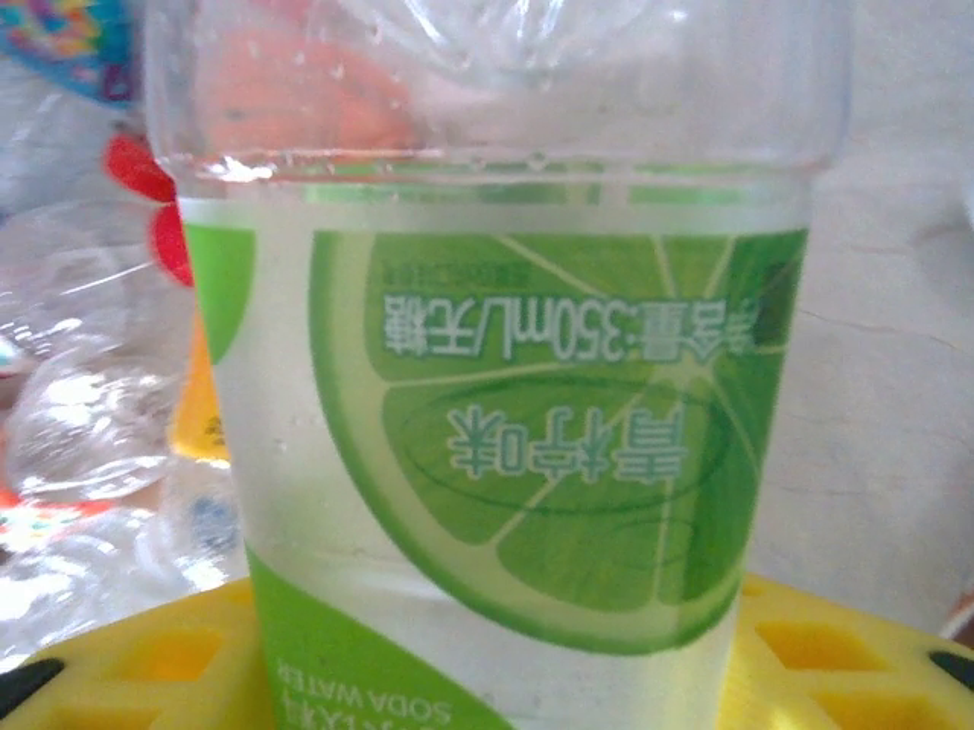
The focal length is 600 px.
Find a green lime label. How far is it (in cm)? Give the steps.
Pixel: (550, 402)
Opposite edges: (557, 234), (557, 644)
Size in the image = 644 - 234 = 410 px
True size ≈ 3.5 cm
Depth = focal length * true size / size in the image = 600 * 3.5 / 410 = 5.1 cm
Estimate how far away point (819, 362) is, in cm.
15.9
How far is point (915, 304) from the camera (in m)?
0.15
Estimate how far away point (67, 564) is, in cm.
27.4
